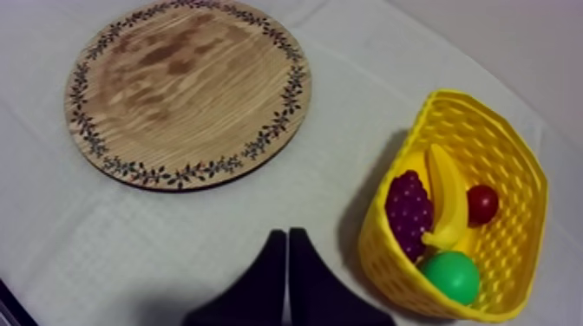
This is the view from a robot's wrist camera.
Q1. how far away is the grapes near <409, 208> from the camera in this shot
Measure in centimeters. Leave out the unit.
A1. 30.1

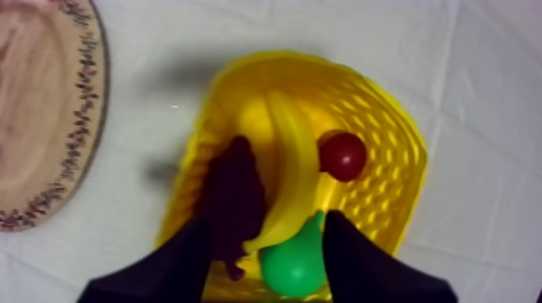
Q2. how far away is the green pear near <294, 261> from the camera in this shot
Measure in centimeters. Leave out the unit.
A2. 26.0

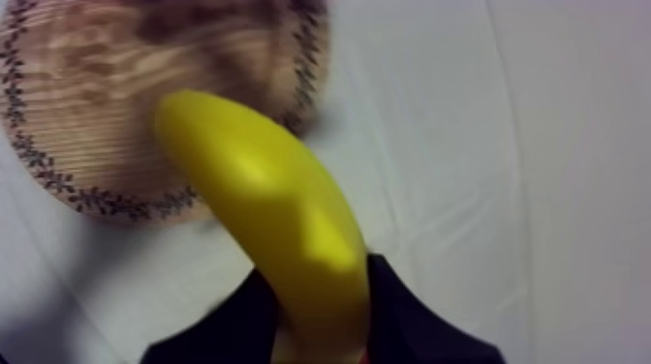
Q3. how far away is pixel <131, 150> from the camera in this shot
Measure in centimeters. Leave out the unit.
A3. 28.1

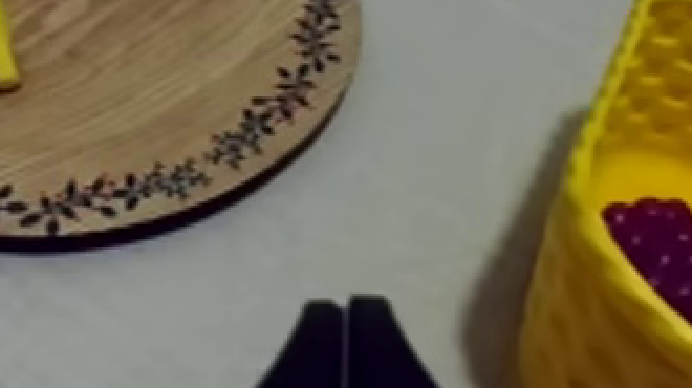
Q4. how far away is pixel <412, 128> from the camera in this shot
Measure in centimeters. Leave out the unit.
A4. 37.6

